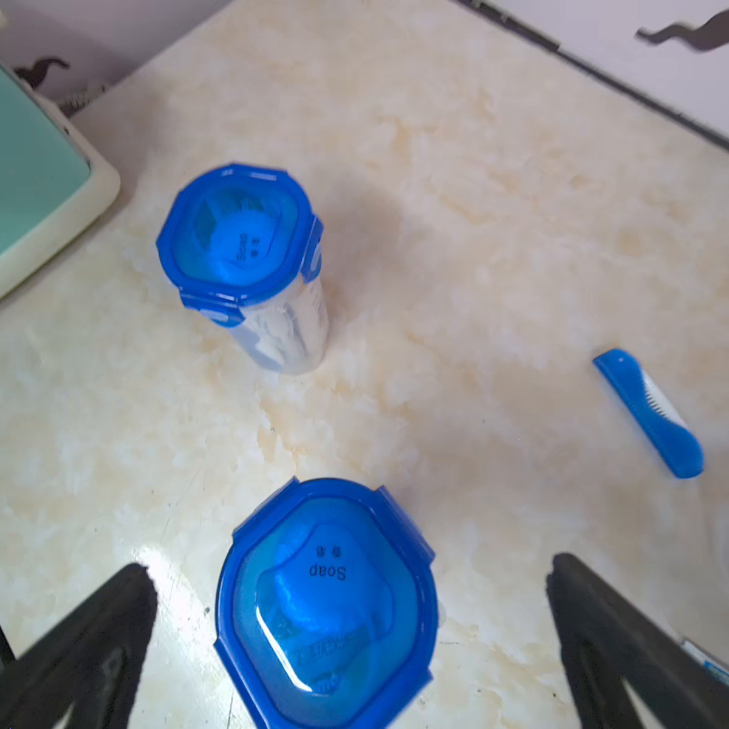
The distance between the lens and the blue lid at (326, 601) is 15.8 centimetres.
Horizontally, the blue lid at (326, 601) is offset from the gripper to the left.
